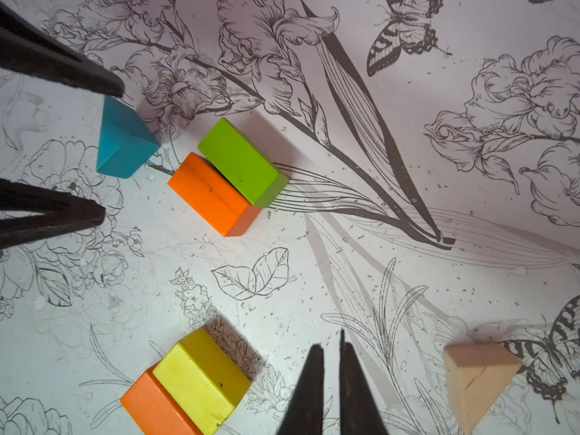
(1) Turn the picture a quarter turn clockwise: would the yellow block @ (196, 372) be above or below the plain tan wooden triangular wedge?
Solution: above
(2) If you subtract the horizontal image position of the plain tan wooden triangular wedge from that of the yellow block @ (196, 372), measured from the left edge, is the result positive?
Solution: no
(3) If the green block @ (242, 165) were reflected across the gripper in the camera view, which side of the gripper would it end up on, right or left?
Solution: right
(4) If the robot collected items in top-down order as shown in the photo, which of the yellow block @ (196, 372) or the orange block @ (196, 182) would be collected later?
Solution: the yellow block
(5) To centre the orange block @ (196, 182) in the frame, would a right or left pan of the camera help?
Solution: left
